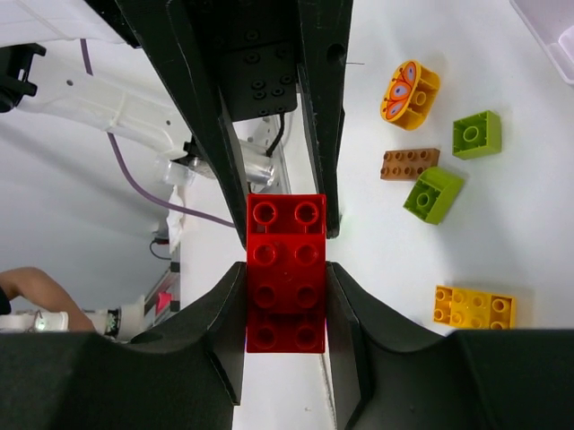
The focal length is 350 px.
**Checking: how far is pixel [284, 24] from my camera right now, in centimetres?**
About 15.2 cm

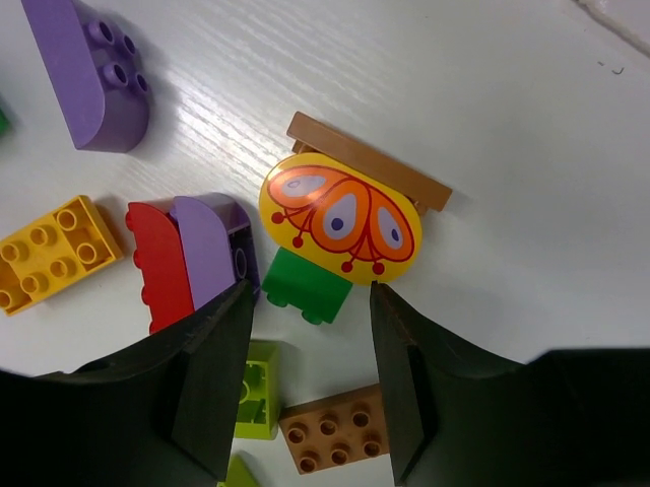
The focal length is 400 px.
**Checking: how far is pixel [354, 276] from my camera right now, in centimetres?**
About 15.2 cm

